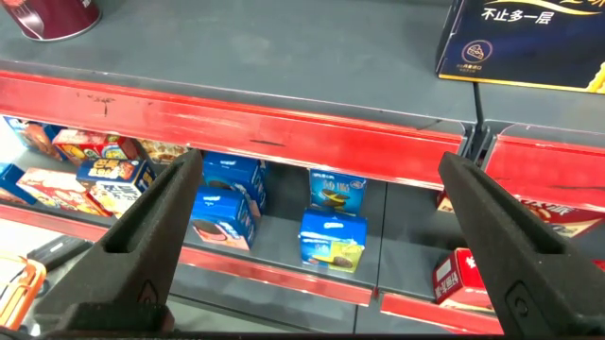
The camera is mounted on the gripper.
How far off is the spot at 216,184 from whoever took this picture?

Close to 539 millimetres.

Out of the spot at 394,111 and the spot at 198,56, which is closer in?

The spot at 394,111 is in front.

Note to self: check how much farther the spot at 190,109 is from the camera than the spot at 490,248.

The spot at 190,109 is farther by 137 millimetres.

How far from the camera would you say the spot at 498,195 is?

94 millimetres.

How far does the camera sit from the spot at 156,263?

Around 81 millimetres.

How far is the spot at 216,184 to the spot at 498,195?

I get 491 millimetres.

